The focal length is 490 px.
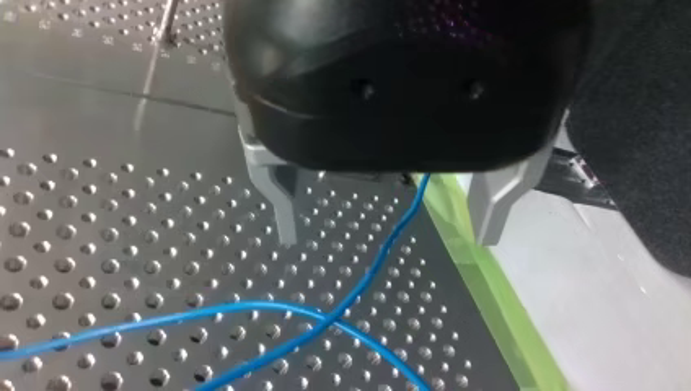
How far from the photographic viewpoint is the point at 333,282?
315 mm

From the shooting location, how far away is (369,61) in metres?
0.074

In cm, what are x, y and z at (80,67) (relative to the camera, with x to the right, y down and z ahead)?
(-18.0, -9.5, 33.0)

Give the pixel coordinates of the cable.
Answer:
[326,320]

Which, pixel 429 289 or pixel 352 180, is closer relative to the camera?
pixel 429 289

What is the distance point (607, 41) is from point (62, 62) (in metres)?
0.626

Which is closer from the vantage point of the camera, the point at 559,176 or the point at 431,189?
the point at 431,189

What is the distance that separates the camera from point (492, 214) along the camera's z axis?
0.154m

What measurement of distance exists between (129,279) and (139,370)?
0.160ft

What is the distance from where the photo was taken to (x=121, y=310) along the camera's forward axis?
24.0 cm

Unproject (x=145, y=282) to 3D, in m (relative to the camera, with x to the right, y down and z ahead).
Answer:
(-0.105, 0.037, 0.255)

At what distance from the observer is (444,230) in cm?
40.7

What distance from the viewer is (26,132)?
279 mm

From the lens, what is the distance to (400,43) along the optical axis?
71 millimetres

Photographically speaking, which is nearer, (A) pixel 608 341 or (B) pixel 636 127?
(A) pixel 608 341

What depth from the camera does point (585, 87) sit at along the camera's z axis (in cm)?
67.4

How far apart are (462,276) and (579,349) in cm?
11.2

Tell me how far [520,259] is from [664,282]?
8.83 inches
